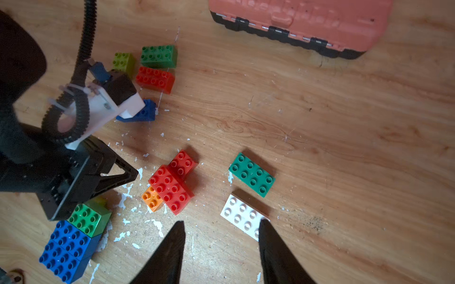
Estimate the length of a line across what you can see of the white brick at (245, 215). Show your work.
Real span: about 3.3 cm
Edges: (237, 227), (251, 207)
Span in the image = sqrt((251 - 237)^2 + (227 - 207)^2) = 24 px
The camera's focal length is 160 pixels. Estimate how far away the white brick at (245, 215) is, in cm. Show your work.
Distance from the camera = focal length * real span / span in the image = 160 * 3.3 / 24 = 22.0 cm
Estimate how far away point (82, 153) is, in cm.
16.7
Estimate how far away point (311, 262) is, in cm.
22.2
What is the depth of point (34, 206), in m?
0.30
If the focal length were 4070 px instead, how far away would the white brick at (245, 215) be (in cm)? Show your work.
Distance from the camera = focal length * real span / span in the image = 4070 * 3.3 / 24 = 559.6 cm
